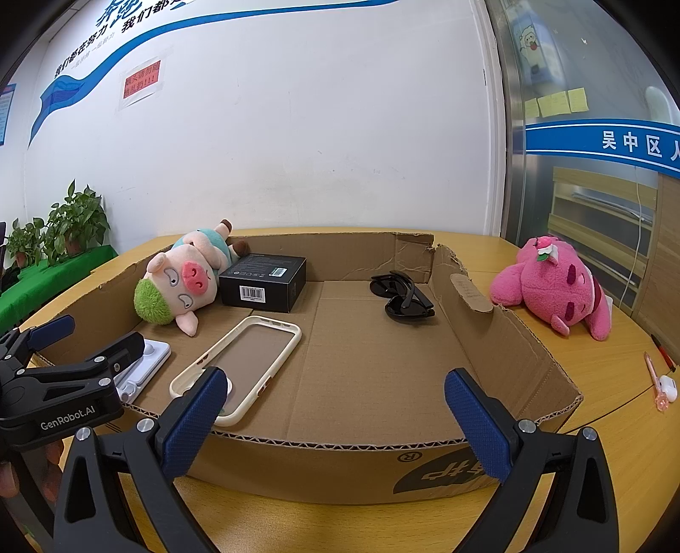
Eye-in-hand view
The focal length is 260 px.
Checking: how far is the cardboard tray near [502, 340] from my camera right now?
183 mm
From where this photo was taken, how far away is the spot at pixel [463, 483]?
107 mm
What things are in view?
A cardboard box holding a pig plush, a small black box, a phone case, a white device and black sunglasses, with a pink plush on the table, potted plants and gripper jaws also in view.
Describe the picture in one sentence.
Black grippers with blue pads reach toward a shallow cardboard box of assorted items on a wooden table in an office-like room.
Camera distance of the spot at pixel [262, 482]?
108 mm
What's the depth to the pink plush near [557, 289]?
255 mm
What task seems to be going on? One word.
Sorting
